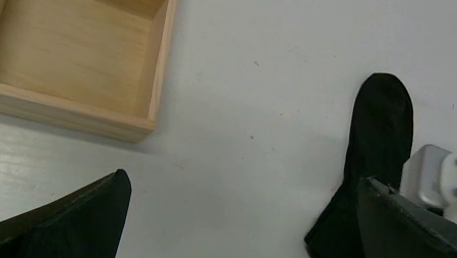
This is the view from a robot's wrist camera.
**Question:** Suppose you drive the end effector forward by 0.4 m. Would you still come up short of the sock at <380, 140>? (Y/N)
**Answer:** N

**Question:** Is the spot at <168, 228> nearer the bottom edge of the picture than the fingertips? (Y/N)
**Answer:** Y.

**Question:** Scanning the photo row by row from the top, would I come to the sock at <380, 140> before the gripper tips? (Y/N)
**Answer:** Y.

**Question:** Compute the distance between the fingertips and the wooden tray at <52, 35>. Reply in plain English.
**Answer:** That's about 0.23 m.

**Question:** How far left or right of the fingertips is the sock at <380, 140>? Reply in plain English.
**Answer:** Approximately 0.14 m to the right.

